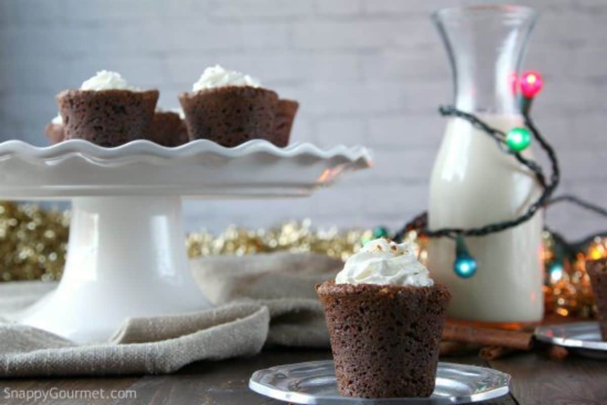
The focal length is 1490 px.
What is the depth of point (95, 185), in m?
0.783
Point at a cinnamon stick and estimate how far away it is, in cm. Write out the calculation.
Pixel: (487, 336)
Opposite edges: (442, 331), (532, 341)
Size in pixels = √((532 − 442)² + (341 − 331)²) = 91 px
True size ≈ 4.8 cm
Depth = focal length × true size ÷ size in pixels = 1490 × 4.8 ÷ 91 = 78.6 cm
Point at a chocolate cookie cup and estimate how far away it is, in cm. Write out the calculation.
Pixel: (385, 338)
Opposite edges: (316, 285), (434, 376)
Size in pixels = √((434 − 316)² + (376 − 285)²) = 149 px
True size ≈ 6.6 cm
Depth = focal length × true size ÷ size in pixels = 1490 × 6.6 ÷ 149 = 66.0 cm
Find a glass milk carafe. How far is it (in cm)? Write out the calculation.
Pixel: (486, 170)
Opposite edges: (479, 8), (491, 320)
Size in pixels = √((491 − 479)² + (320 − 8)²) = 312 px
True size ≈ 18.4 cm
Depth = focal length × true size ÷ size in pixels = 1490 × 18.4 ÷ 312 = 87.9 cm
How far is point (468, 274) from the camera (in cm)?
86.2
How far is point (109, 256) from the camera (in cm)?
82.9
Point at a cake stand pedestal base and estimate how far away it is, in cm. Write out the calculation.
Pixel: (119, 268)
Opposite edges: (43, 328), (179, 218)
Size in pixels = √((179 − 43)² + (328 − 218)²) = 175 px
True size ≈ 9.8 cm
Depth = focal length × true size ÷ size in pixels = 1490 × 9.8 ÷ 175 = 83.4 cm
